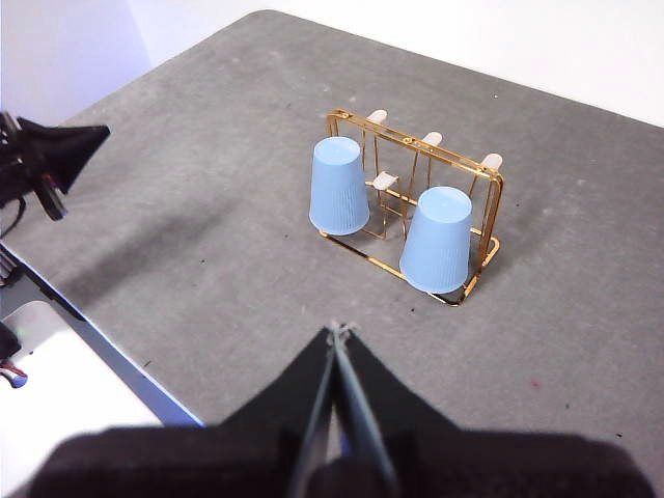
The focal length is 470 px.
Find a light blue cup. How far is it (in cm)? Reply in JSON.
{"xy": [437, 249], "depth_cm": 49.5}
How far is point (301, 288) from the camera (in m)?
0.61
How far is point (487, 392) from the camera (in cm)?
50.9
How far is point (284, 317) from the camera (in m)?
0.58
